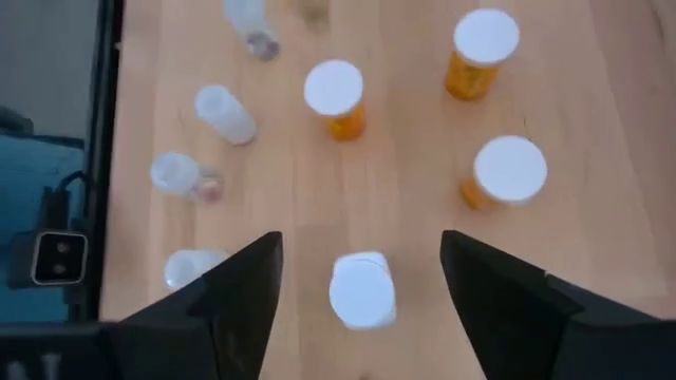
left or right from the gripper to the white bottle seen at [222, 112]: left
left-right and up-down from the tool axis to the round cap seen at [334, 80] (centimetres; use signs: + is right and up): [-1.3, 4.2]
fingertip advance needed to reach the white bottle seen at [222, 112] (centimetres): 18.0
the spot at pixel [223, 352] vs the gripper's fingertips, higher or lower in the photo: lower
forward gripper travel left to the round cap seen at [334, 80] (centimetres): 17.3
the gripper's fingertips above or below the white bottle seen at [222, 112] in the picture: below
